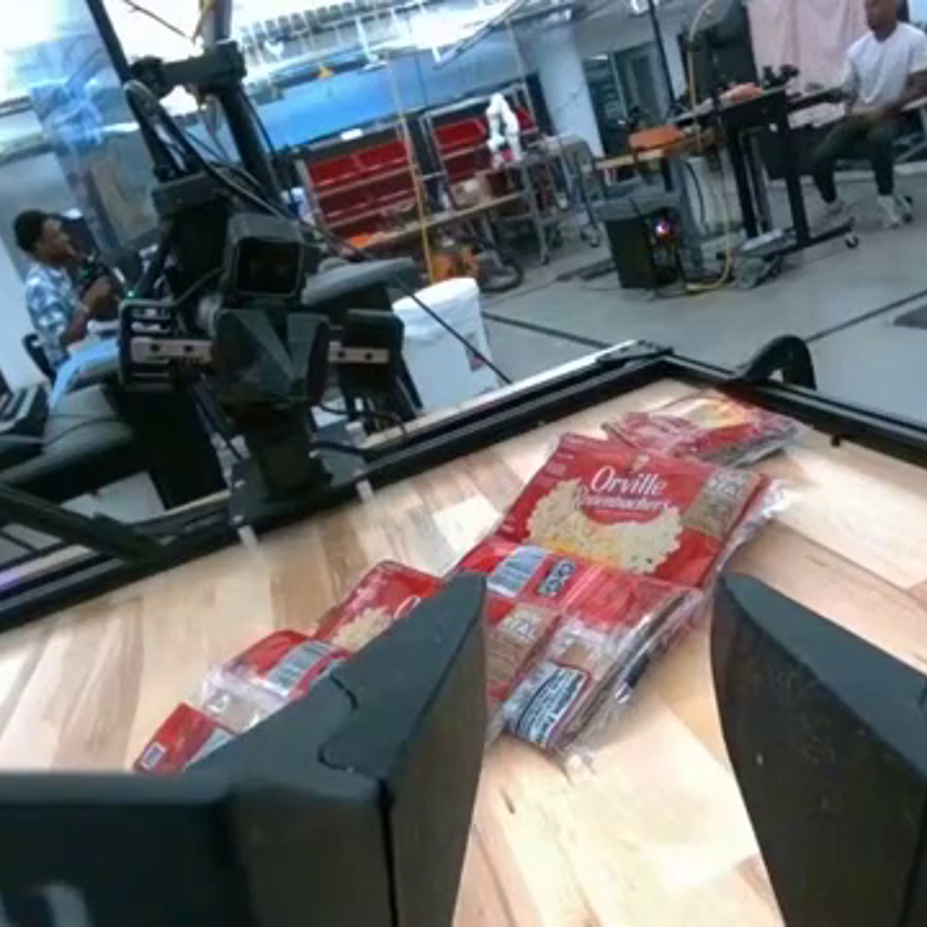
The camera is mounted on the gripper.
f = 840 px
**Question:** Am I to the right of the red bag at (650, 513), meaning I should slide left?
**Answer:** no

**Question:** find the forward offset of the red bag at (650, 513) from the fingertips along the approach axis
[cm]
**Answer:** 33.3 cm

